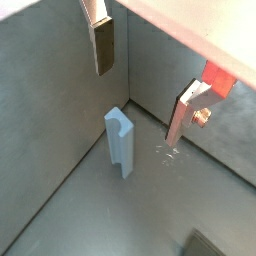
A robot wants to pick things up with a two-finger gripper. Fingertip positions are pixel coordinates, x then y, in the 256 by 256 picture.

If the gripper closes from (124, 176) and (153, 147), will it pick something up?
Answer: No

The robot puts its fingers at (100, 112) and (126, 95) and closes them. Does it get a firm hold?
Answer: No

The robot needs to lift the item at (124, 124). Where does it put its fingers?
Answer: [[106, 148], [134, 124]]

